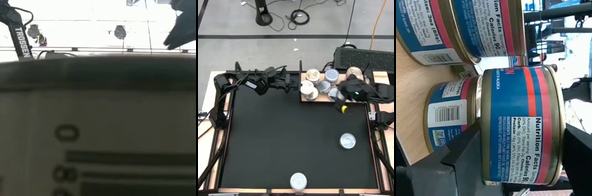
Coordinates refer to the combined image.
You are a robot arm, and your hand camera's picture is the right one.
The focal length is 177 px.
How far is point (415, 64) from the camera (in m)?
0.136
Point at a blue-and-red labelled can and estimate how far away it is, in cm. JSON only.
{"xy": [519, 122], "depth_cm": 9.1}
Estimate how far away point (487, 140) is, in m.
0.092
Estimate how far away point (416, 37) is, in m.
0.113
